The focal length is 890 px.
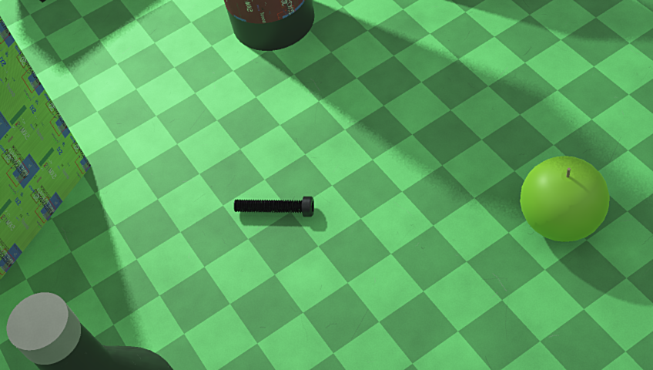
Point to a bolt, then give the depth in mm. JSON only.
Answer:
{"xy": [276, 206], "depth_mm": 788}

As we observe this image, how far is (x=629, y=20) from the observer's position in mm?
871

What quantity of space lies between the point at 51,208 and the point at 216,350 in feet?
0.73

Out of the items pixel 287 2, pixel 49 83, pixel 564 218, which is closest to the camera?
pixel 564 218

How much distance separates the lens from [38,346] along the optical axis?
412 mm

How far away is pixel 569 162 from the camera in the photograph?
713 millimetres

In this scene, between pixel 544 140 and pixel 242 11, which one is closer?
pixel 544 140

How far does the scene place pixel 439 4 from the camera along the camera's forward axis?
0.92m

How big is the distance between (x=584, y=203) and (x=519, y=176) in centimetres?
9.9

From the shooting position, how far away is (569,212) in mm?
697

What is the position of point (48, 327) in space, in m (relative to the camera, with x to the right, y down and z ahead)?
(-0.131, 0.067, 0.417)

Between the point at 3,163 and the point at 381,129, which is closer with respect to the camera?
the point at 3,163

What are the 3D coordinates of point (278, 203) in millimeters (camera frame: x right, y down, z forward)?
(-43, 16, 789)

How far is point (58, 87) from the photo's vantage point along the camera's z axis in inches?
36.44

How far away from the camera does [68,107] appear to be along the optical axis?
35.73 inches

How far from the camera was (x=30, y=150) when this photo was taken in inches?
30.55

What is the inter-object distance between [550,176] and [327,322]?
0.708 ft

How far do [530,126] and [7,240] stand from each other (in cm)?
48.4
